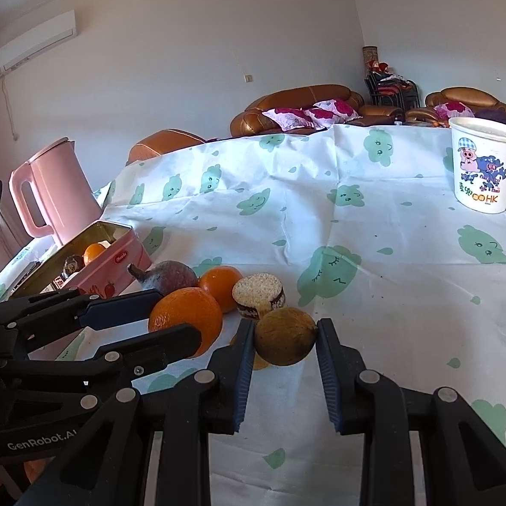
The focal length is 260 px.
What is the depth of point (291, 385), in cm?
13.5
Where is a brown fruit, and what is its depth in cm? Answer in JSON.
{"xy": [286, 333], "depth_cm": 10.6}
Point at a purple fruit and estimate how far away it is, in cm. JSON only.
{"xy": [164, 277], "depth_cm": 17.5}
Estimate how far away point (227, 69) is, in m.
2.256
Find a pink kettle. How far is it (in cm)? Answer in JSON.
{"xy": [71, 203], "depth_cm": 41.0}
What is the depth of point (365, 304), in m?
0.171
